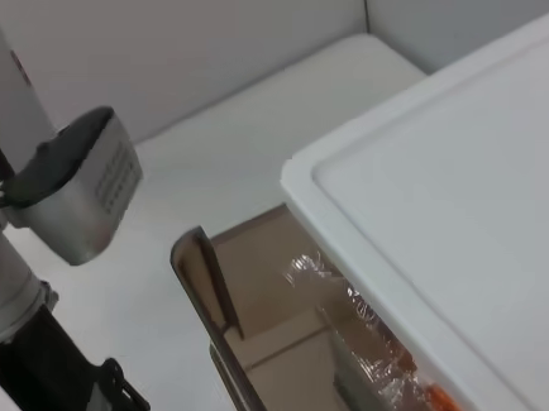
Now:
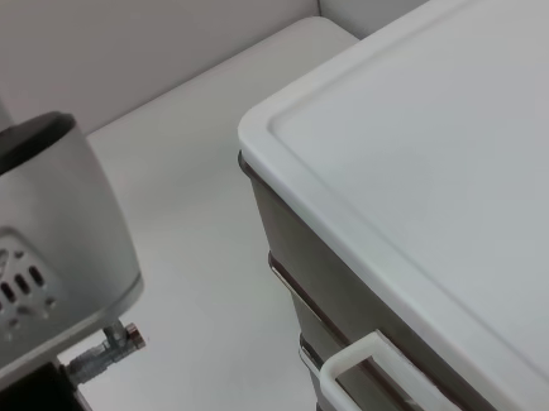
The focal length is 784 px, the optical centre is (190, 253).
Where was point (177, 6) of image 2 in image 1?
[223, 22]
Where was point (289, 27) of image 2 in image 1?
[335, 44]
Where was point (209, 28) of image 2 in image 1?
[254, 44]
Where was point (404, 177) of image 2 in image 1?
[451, 239]
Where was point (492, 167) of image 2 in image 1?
[544, 234]
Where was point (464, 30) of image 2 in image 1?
[520, 84]
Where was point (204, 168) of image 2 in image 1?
[243, 188]
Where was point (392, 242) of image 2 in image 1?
[437, 310]
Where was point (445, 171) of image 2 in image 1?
[495, 235]
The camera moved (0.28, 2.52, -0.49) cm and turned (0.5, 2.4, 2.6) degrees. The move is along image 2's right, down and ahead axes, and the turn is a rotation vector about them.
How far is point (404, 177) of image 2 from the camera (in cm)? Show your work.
Same point in image 1: (451, 239)
Lens distortion: small
With the camera's turn undone = (451, 239) rotated by (-0.5, -2.4, -2.6) degrees = (414, 235)
Parallax in y = 235 - 177 = 58 px
Pixels from centre = 235 - 253 = -18 px
Depth = (focal length * move down - pixels from centre * move ahead) / parallax = (784 * 2.52 - (-18) * (-0.49)) / 58 = (1975.68 - 8.82) / 58 = 1966.86 / 58 = 33.9 cm
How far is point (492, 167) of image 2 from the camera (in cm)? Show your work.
Same point in image 1: (544, 234)
Lens distortion: small
With the camera's turn undone = (544, 234) rotated by (-0.5, -2.4, -2.6) degrees = (504, 226)
Parallax in y = 226 - 167 = 59 px
Pixels from centre = 226 - 253 = -27 px
Depth = (focal length * move down - pixels from centre * move ahead) / parallax = (784 * 2.52 - (-27) * (-0.49)) / 59 = (1975.68 - 13.23) / 59 = 1962.45 / 59 = 33.3 cm
